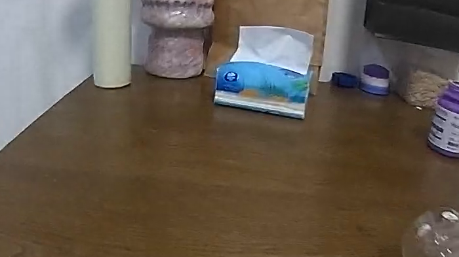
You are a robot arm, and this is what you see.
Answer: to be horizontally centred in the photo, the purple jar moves left.
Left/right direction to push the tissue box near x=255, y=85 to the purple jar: right.
